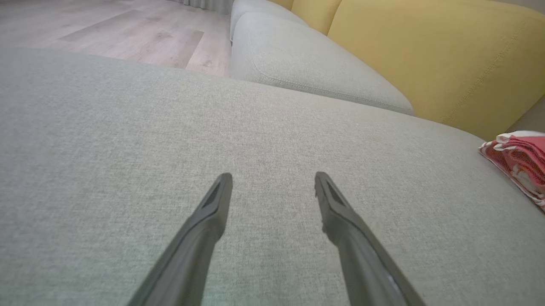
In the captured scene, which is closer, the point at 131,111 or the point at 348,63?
the point at 131,111

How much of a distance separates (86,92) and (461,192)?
42.9 cm

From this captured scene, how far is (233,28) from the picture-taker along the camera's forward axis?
155.1 cm

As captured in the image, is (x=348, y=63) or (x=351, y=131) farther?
(x=348, y=63)

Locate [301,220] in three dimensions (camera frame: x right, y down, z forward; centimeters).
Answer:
(2.1, 4.3, 15.3)

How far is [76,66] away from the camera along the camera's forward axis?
0.250 m

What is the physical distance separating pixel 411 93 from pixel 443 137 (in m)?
0.437

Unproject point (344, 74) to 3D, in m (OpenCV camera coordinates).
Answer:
(0.214, -0.263, 0.616)

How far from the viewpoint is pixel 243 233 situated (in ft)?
0.445

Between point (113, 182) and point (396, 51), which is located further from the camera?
point (396, 51)

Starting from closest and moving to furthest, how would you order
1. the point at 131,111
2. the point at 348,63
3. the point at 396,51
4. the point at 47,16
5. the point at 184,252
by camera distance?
the point at 184,252 → the point at 131,111 → the point at 348,63 → the point at 396,51 → the point at 47,16

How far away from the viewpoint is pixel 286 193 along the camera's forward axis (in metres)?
0.168

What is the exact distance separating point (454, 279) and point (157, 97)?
1.054ft

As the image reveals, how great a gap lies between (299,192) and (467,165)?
30.3cm

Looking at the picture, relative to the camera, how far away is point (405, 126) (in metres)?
0.356

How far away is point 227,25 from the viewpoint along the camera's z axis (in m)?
2.456

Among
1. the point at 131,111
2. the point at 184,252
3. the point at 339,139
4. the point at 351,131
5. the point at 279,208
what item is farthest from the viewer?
the point at 351,131

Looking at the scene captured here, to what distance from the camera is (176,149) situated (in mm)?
173

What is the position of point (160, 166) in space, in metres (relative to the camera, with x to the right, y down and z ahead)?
(-0.085, 0.004, 0.157)

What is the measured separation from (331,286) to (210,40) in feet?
6.895

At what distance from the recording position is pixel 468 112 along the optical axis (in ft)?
1.948

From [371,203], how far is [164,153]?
181 mm

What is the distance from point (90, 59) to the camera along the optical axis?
27.4 cm
